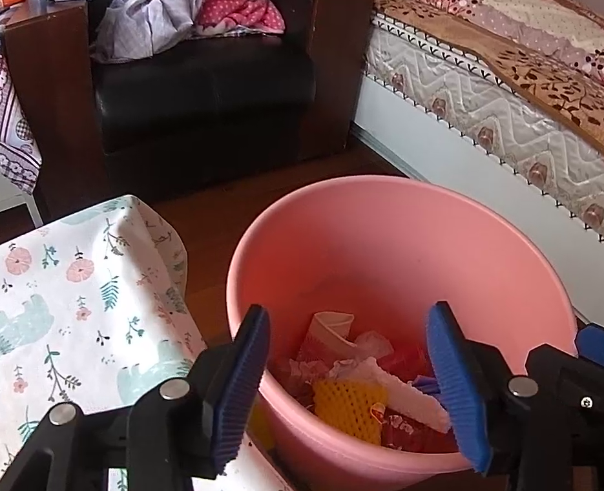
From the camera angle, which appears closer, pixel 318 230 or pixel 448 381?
pixel 448 381

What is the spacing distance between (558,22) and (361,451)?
46.11 inches

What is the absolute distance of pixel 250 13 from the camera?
96.9 cm

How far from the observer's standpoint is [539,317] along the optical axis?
0.246 meters

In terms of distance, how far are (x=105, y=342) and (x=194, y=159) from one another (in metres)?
0.803

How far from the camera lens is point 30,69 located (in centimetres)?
60.4

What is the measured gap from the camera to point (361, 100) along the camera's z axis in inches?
45.28

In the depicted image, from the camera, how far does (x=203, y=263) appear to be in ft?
2.969

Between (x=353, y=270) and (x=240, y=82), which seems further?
(x=240, y=82)

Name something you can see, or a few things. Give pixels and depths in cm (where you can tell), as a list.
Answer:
- yellow foam net (348, 404)
- black armchair (199, 84): 84.2 cm
- pink bucket (387, 246): 34.3 cm

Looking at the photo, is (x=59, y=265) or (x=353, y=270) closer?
(x=59, y=265)

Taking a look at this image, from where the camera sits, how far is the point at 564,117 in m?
0.612

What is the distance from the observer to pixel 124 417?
3.12 inches

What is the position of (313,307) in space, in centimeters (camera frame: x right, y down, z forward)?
(1.0, 5.9, 37.6)

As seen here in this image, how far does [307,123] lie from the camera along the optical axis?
1.091 metres

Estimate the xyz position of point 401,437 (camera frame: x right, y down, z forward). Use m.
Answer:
(0.078, 0.162, 0.298)

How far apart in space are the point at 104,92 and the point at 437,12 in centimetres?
89.9

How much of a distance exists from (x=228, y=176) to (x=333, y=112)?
1.175 ft
